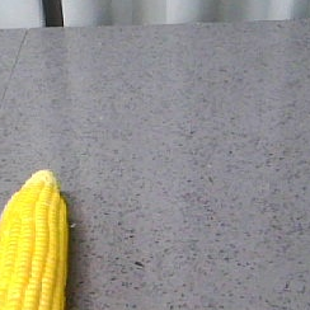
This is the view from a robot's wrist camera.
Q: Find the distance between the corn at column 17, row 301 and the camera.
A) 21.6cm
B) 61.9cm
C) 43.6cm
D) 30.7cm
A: D)
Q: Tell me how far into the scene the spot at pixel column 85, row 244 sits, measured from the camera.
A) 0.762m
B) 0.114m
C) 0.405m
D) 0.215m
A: C)
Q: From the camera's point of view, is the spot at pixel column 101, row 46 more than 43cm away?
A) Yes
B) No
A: A)
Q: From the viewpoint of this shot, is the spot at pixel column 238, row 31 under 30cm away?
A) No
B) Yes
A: A)
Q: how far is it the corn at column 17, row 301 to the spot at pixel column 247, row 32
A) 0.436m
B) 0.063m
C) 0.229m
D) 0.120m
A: A)
